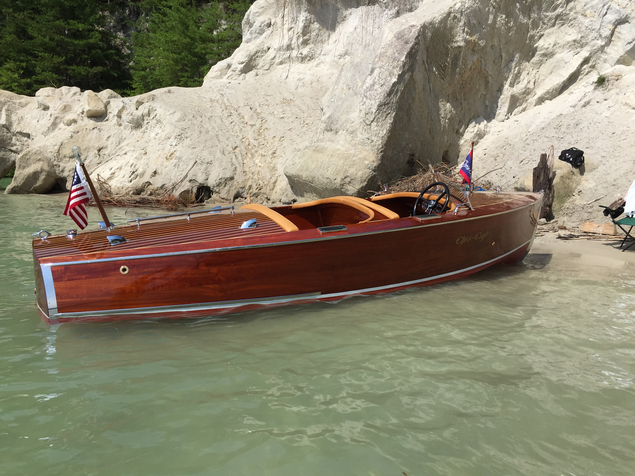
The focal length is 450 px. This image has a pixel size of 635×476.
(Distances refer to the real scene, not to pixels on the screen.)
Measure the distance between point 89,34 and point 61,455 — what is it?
2681cm

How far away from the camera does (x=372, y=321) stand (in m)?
3.95

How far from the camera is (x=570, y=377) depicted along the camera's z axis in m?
2.98

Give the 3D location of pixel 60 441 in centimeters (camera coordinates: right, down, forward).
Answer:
(-133, 105, 232)

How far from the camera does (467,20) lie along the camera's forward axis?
10.5 m

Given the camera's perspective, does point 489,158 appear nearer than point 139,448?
No

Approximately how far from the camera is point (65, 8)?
2411 centimetres

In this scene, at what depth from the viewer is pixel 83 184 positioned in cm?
402

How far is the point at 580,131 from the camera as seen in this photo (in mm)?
9820

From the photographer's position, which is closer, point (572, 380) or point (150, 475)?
point (150, 475)

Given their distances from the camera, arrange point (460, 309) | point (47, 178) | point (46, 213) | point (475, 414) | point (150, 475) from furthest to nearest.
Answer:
point (47, 178) > point (46, 213) > point (460, 309) > point (475, 414) > point (150, 475)

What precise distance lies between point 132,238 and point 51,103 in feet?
50.4

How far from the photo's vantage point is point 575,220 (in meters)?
8.18

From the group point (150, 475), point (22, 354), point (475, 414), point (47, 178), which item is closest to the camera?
point (150, 475)

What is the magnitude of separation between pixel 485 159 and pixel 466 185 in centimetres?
508

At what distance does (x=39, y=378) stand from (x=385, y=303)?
294 cm

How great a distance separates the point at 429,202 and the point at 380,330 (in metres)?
2.08

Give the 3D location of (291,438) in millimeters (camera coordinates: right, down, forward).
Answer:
(-137, 1055, 2354)

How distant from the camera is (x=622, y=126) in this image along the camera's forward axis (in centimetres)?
935

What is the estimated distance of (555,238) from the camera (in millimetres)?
7500

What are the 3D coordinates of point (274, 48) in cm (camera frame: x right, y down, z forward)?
(-142, -630, 1482)

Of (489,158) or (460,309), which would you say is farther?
(489,158)

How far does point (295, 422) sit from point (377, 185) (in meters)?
7.11
